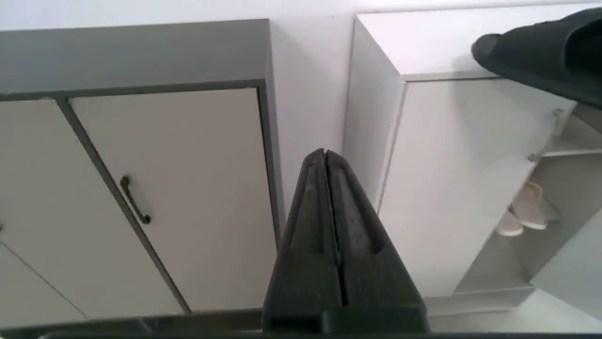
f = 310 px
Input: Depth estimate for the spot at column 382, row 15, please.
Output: The z-distance from the camera to the spot at column 382, row 15 is 52 cm.
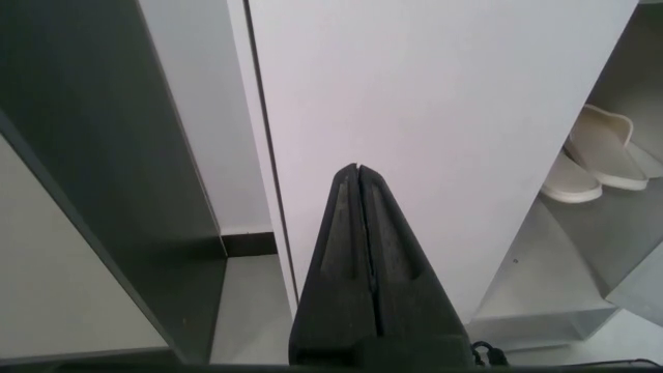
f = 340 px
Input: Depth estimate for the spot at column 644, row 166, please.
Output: The z-distance from the camera to the spot at column 644, row 166 is 39 cm.
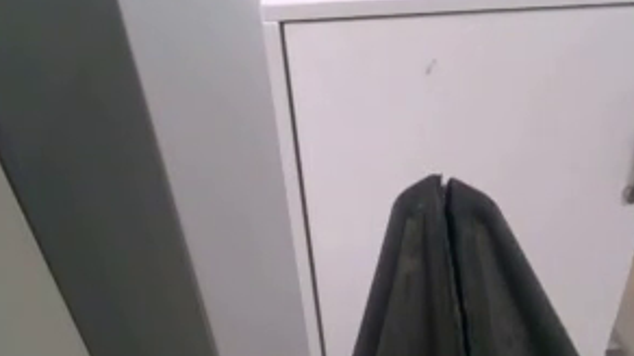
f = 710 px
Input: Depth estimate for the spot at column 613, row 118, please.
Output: The z-distance from the camera to the spot at column 613, row 118 is 40 cm.
